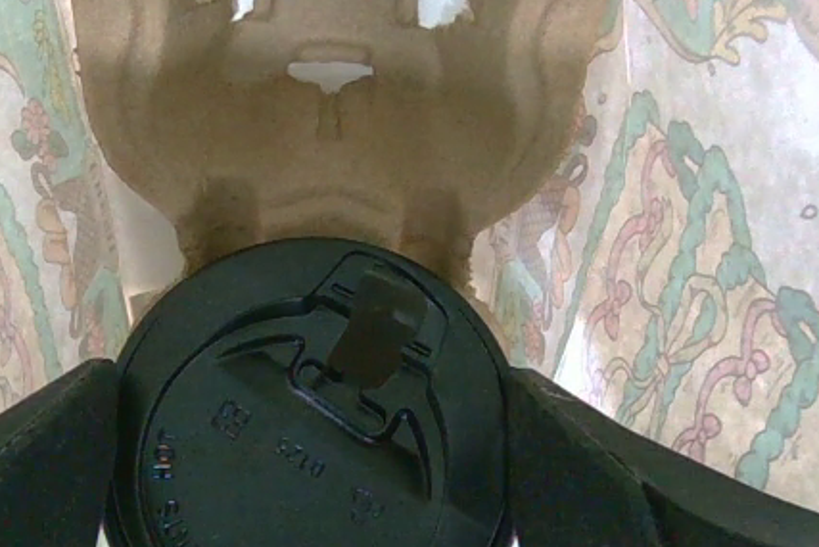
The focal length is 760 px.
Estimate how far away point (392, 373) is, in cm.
14.0
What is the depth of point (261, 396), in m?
0.141
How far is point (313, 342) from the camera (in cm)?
14.1
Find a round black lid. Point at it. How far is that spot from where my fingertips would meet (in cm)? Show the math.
Where the fingertips would meet: pixel (307, 378), depth: about 14.9 cm
Round black lid: pixel (307, 521), depth: about 13.7 cm
Forward = object depth - fingertip depth = 13.7 - 14.9 = -1.2 cm
Right of the fingertips: about 0.0 cm
Down from the fingertips: about 2.4 cm
Total distance = sqrt(forward^2 + right^2 + down^2) = sqrt((-1.2)^2 + 0.0^2 + 2.4^2) = 2.7 cm
